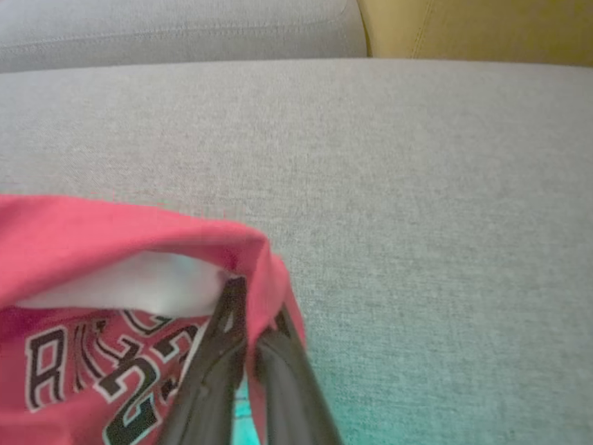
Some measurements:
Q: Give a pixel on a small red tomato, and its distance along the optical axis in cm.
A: The camera can't see the small red tomato from here.
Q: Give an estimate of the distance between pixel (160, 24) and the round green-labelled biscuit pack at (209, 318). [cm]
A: I don't see any round green-labelled biscuit pack in this image.
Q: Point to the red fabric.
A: (11, 260)
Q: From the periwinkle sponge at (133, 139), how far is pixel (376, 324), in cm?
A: I can't tell, because I don't see any periwinkle sponge.
